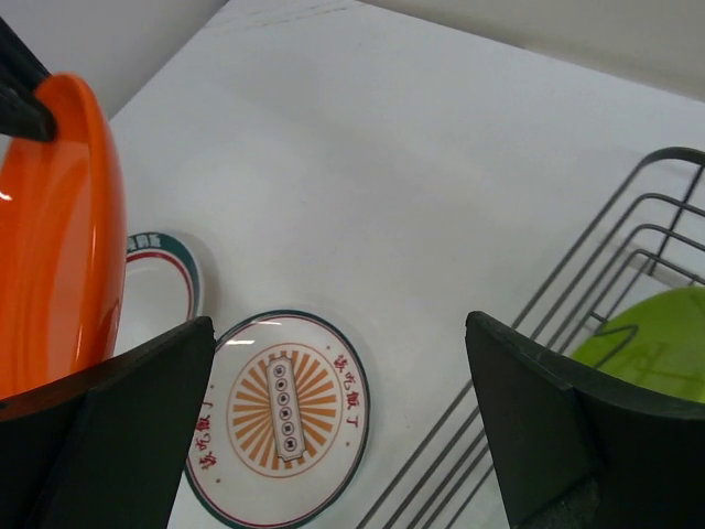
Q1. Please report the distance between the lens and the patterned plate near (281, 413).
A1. 37.0 cm

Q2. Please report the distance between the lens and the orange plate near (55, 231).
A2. 16.8 cm

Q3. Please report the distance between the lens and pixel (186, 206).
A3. 51.7 cm

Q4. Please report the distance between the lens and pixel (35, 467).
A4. 6.6 cm

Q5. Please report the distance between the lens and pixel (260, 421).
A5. 37.3 cm

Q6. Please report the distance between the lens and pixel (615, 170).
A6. 37.0 cm

